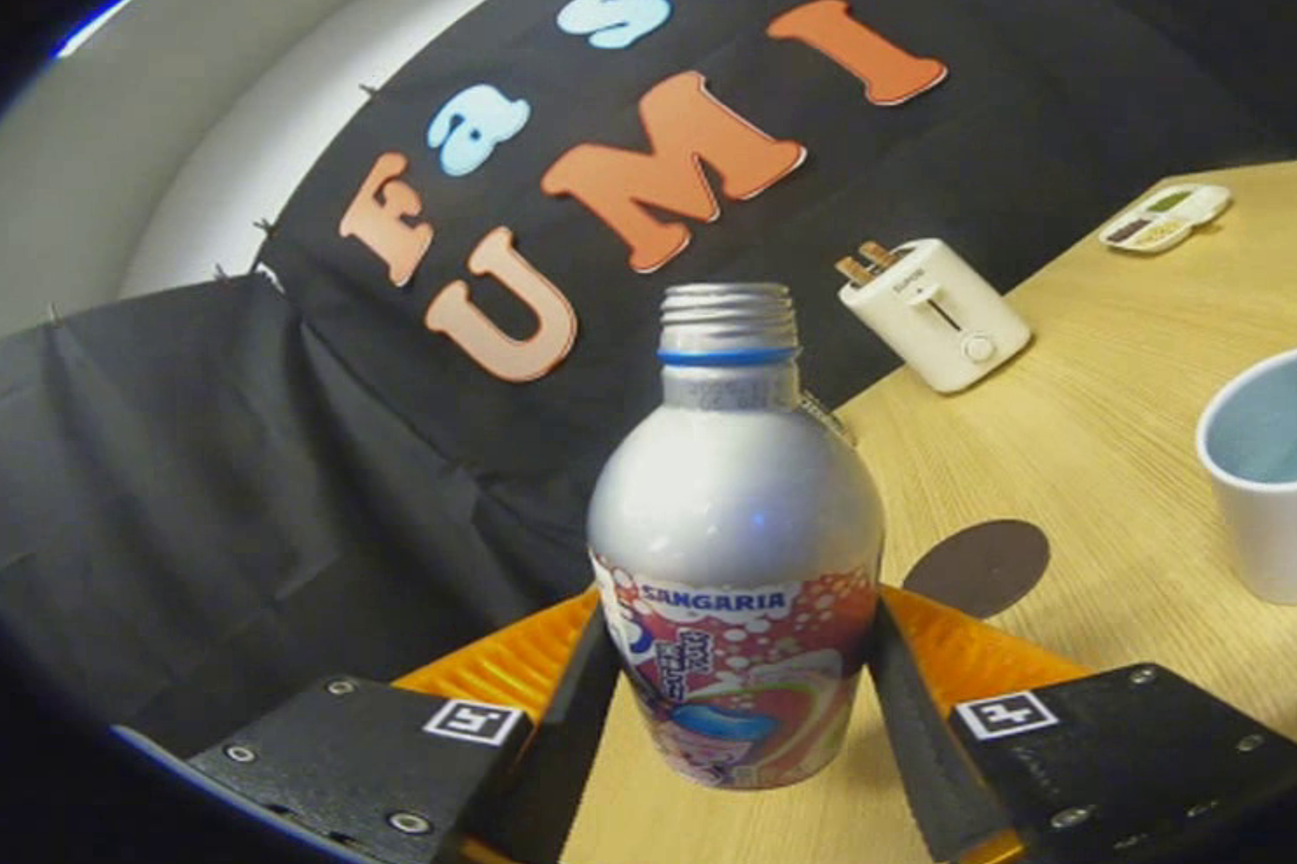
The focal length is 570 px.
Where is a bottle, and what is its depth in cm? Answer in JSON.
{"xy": [735, 534], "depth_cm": 9.5}
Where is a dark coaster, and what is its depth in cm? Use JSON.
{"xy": [998, 578], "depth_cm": 22.4}
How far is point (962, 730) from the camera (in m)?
0.064
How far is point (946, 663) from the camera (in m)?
0.093
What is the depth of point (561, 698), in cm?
8.6
